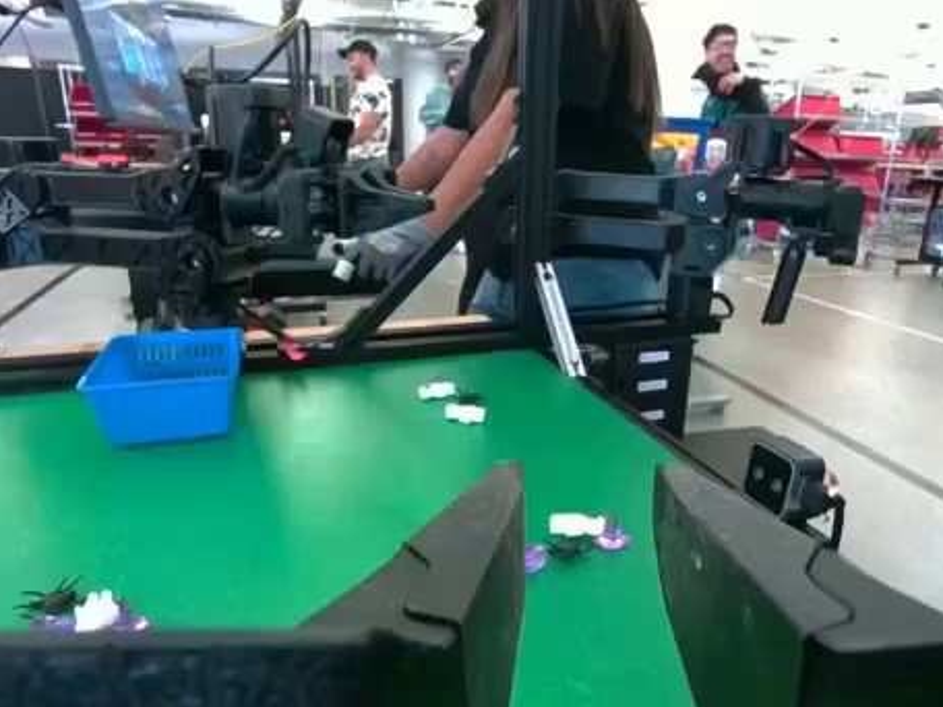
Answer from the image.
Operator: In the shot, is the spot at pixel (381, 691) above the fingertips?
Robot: No
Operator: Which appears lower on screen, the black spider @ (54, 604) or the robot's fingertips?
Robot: The black spider @ (54, 604)
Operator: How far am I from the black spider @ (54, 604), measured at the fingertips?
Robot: Around 37.4 cm
